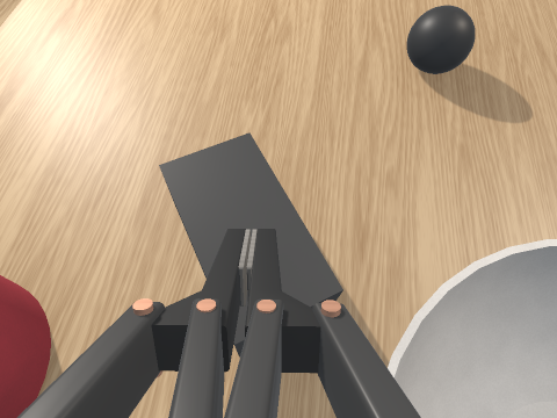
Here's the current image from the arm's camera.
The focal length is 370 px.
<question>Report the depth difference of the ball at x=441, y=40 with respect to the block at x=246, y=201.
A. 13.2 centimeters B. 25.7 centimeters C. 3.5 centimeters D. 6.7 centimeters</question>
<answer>D</answer>
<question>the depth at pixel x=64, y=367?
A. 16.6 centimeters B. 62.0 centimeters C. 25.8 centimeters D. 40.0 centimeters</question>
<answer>A</answer>
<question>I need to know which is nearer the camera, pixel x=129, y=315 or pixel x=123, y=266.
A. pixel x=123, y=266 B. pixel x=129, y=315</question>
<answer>B</answer>
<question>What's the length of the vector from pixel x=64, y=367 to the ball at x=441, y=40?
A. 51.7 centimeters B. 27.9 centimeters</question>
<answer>B</answer>
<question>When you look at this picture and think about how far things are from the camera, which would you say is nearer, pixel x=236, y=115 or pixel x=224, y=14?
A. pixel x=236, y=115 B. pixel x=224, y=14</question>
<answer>A</answer>
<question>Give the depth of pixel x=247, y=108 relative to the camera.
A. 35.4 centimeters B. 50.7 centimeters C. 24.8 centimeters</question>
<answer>C</answer>
